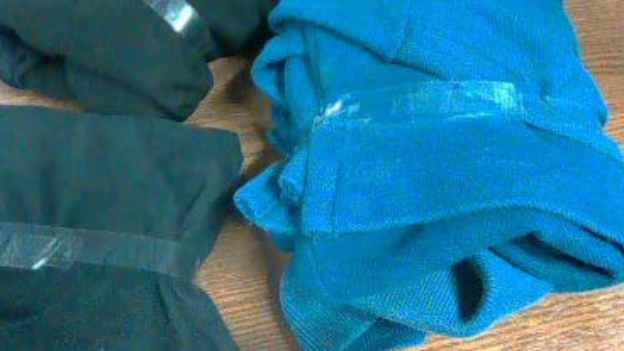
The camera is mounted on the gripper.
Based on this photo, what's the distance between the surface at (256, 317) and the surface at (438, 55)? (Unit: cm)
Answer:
Approximately 11.9 cm.
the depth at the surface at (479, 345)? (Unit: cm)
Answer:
Approximately 19.7 cm.
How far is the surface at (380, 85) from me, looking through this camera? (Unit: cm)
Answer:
Approximately 19.6 cm.
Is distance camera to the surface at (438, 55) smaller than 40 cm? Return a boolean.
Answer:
True
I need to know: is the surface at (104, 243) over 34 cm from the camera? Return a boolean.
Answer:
False
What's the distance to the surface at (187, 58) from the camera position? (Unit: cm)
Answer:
Approximately 25.0 cm.
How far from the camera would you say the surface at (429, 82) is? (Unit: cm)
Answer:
Approximately 19.3 cm.
